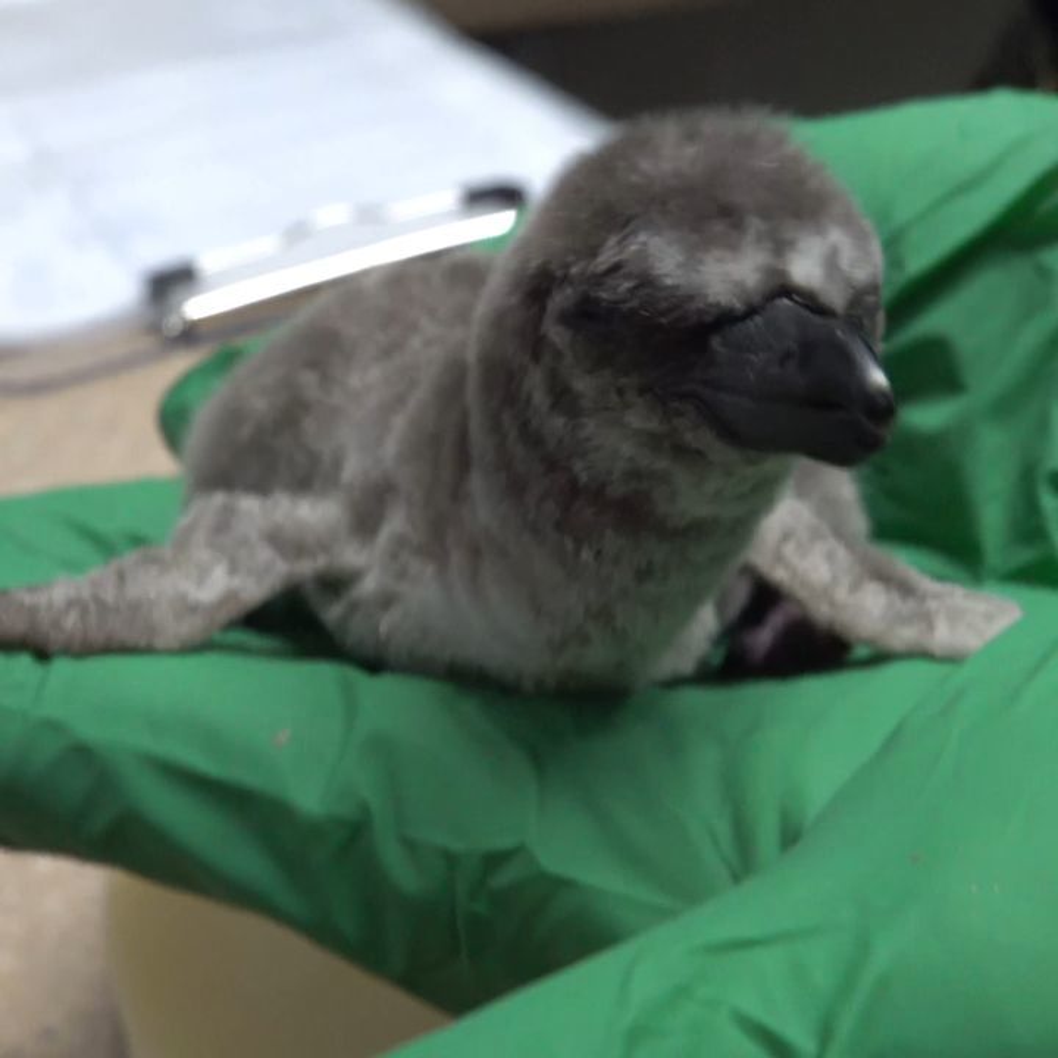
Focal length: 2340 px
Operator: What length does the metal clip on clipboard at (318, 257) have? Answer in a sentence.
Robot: My estimate is 4.3 inches.
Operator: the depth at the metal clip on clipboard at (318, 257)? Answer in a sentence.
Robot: The camera is 25.8 inches from the metal clip on clipboard at (318, 257).
